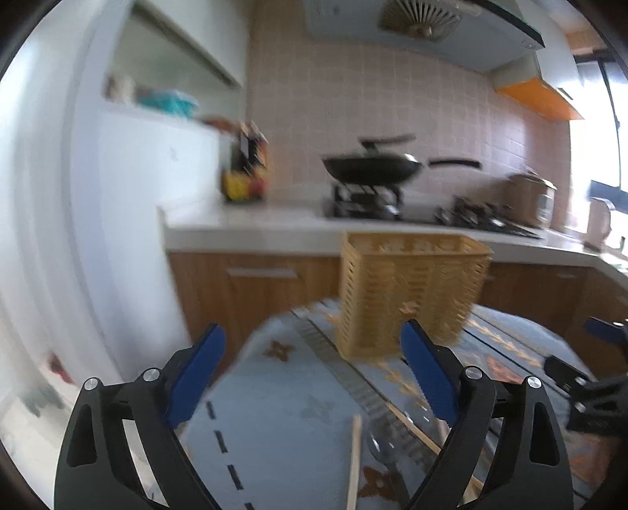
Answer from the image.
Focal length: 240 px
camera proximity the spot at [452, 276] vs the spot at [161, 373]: The spot at [161, 373].
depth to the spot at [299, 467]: 15.3 cm.
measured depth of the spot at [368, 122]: 89.0 cm.
